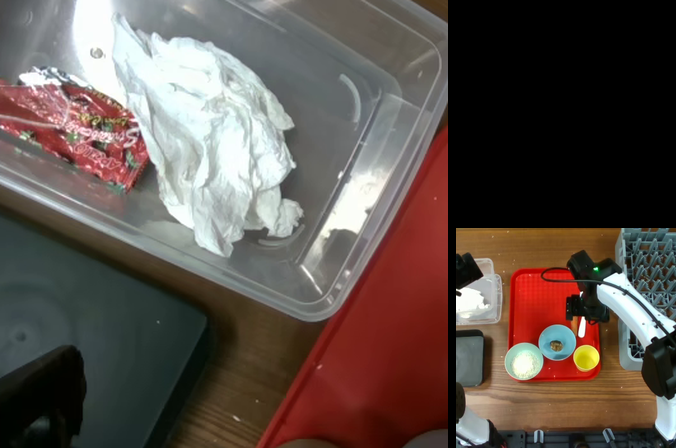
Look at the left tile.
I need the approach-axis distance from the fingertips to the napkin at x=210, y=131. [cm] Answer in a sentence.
The forward offset of the napkin at x=210, y=131 from the gripper's fingertips along the gripper's pointing direction is 19.1cm.
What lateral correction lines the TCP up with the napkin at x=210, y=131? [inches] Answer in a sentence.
The side-to-side move that centers the gripper on the napkin at x=210, y=131 is 1.9in left.
